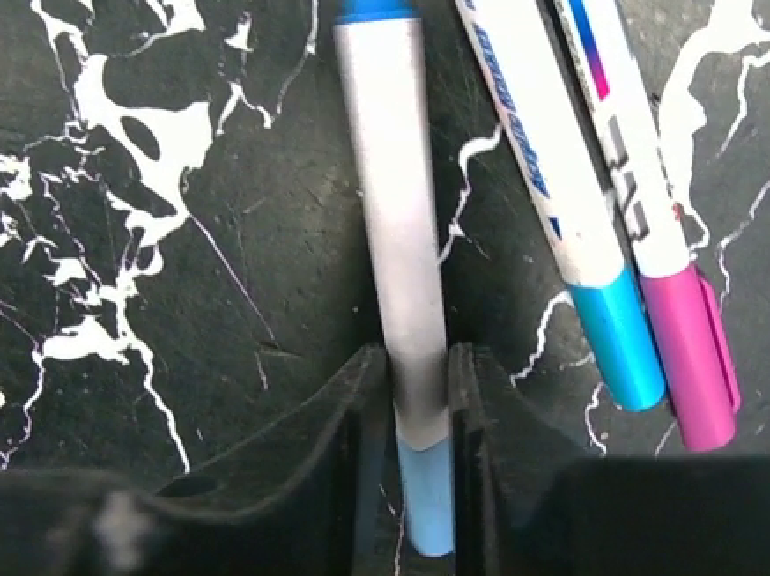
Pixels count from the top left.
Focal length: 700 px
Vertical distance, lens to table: 5.3 in
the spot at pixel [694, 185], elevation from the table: 0.0 in
